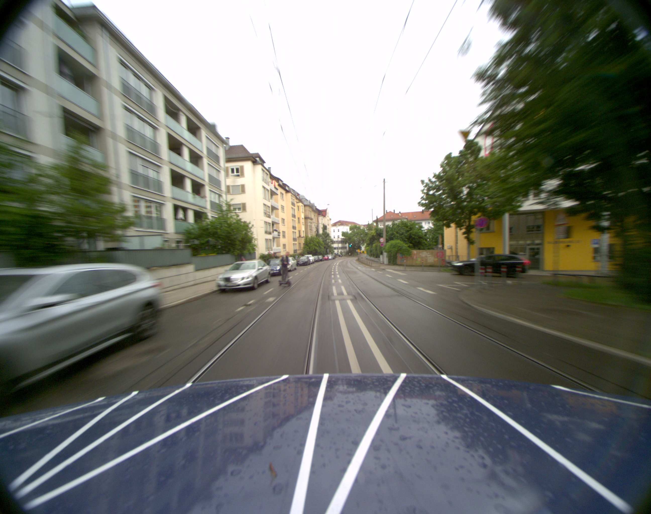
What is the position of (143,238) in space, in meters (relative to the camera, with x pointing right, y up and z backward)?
(-10.78, 1.22, -13.45)

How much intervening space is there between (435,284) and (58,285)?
547 inches

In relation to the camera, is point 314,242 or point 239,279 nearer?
point 239,279

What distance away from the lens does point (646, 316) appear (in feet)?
18.3

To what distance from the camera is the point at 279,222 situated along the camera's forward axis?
144ft

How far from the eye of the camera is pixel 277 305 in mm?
8070

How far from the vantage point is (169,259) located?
457 inches

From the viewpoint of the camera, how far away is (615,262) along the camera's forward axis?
624cm

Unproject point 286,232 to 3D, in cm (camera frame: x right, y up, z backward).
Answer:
(-915, 619, -5211)

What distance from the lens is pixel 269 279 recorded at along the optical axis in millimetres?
14291

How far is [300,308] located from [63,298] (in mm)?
5124

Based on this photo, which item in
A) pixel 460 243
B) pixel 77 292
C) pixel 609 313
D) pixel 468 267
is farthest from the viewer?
pixel 460 243

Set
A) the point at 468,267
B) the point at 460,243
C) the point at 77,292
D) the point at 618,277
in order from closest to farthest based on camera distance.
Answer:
1. the point at 77,292
2. the point at 618,277
3. the point at 468,267
4. the point at 460,243

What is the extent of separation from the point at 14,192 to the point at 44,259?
7.65 ft

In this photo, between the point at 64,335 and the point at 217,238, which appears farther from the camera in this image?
the point at 217,238

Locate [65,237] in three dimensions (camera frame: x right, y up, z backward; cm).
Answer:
(-886, 74, -774)

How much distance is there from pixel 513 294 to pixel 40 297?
45.6ft

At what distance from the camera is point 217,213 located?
72.8 ft

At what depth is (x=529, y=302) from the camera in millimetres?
7801

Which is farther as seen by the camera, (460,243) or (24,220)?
(460,243)

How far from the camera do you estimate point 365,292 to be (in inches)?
412

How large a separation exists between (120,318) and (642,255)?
38.8 ft

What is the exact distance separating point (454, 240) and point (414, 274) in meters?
17.2
